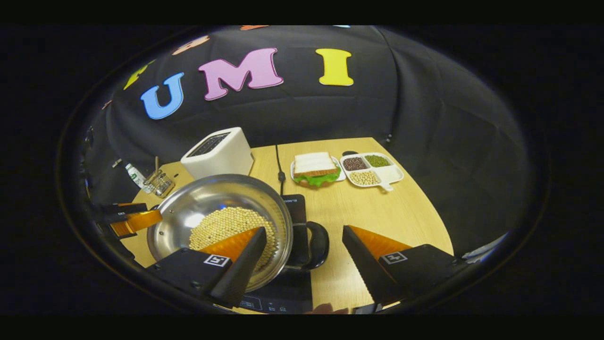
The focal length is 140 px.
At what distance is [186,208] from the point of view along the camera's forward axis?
0.18 metres

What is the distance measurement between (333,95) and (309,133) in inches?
9.84

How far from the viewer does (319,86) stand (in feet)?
1.51

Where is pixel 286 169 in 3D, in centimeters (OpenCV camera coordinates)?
(-4.2, -3.4, 37.1)

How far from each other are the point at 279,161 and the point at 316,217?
0.22m

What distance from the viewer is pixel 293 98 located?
50.9cm

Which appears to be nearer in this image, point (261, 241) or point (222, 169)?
point (261, 241)

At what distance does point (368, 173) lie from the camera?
0.33m

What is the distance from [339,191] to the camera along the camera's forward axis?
29.9cm

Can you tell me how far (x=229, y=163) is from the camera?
294mm

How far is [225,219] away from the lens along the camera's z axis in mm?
185

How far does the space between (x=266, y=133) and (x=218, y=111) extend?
293 mm

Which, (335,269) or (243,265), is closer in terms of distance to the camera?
(243,265)

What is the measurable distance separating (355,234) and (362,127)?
675mm

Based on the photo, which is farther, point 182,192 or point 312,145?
point 312,145

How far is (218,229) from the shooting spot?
17.2 cm

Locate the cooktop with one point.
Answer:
(295, 203)

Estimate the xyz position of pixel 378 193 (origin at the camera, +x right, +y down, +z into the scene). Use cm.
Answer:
(17.0, 3.0, 28.6)
